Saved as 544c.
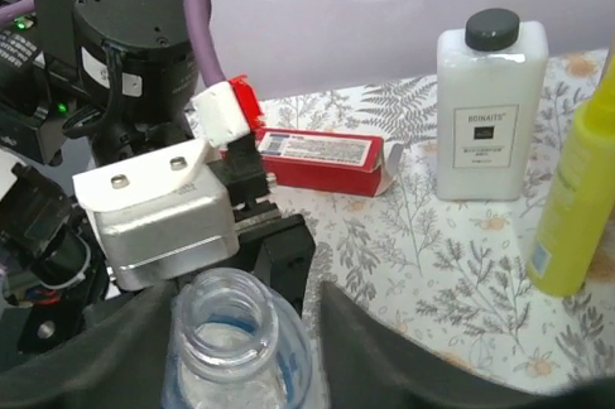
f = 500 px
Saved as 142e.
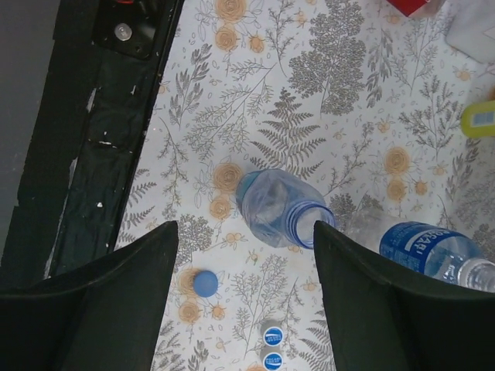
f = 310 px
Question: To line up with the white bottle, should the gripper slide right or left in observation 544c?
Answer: right

